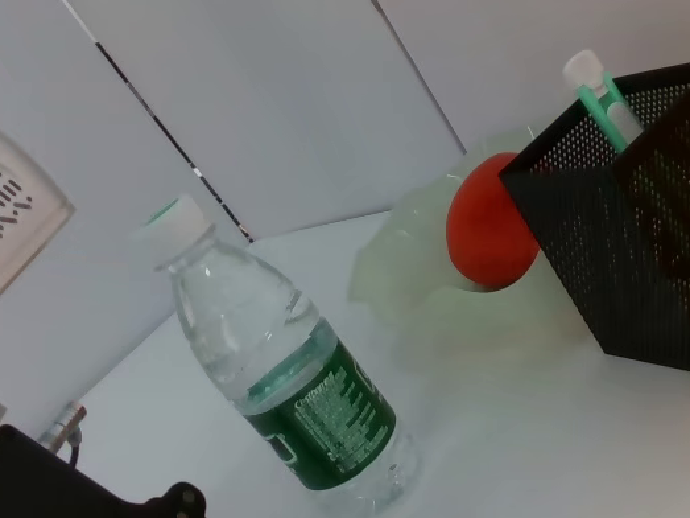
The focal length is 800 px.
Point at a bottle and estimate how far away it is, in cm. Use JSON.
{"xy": [284, 374], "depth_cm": 36.2}
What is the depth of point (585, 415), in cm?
36.8
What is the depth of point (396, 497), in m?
0.399
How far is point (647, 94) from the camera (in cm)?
35.3
